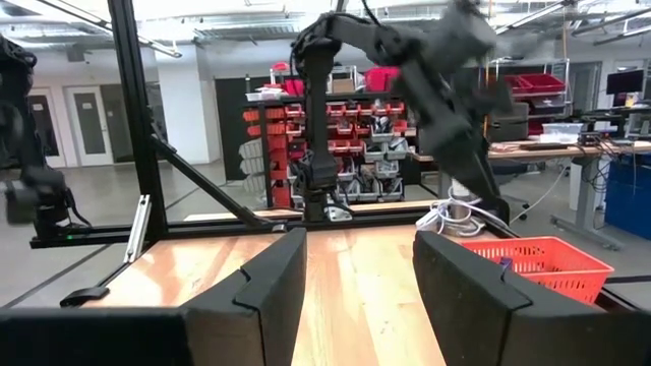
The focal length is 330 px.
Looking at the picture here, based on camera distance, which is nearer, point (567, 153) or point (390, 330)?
point (390, 330)

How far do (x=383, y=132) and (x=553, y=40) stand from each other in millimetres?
4475

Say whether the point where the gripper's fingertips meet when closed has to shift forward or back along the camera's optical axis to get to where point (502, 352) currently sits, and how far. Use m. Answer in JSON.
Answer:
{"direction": "back", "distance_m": 0.050}

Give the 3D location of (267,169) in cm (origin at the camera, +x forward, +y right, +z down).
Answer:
(261.2, -47.3, -12.1)

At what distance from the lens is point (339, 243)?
0.655 meters

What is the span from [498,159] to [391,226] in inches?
72.38

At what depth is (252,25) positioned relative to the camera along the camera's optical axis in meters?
4.622

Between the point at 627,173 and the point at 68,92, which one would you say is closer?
the point at 627,173

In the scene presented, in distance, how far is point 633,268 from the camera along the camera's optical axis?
7.111 ft

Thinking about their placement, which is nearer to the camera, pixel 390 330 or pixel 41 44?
pixel 390 330

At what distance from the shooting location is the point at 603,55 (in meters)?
5.011

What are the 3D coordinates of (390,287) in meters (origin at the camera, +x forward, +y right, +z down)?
(0.486, 0.095, 0.153)

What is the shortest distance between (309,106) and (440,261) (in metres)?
0.633

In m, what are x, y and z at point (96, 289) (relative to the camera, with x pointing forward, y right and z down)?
(0.504, -0.359, 0.164)

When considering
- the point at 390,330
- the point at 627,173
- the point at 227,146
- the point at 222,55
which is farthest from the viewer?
the point at 222,55

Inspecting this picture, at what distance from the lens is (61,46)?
4.696 metres

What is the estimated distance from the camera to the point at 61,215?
721 millimetres

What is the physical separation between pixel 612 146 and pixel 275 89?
2474 mm

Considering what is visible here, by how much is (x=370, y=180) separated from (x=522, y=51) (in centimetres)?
425.8

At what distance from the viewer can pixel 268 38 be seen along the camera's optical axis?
492.5cm

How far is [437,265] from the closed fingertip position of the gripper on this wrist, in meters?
0.031

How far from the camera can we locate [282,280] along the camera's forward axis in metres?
0.071

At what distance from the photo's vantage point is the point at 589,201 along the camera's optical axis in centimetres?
266.7

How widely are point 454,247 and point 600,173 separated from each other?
3275 millimetres

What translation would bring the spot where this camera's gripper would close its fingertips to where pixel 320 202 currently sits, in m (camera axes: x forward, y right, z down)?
(0.633, -0.023, 0.023)

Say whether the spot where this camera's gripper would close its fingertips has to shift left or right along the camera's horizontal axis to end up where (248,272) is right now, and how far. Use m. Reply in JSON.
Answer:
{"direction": "left", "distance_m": 0.027}

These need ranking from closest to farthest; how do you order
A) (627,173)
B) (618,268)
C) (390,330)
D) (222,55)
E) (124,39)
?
(390,330)
(124,39)
(618,268)
(627,173)
(222,55)
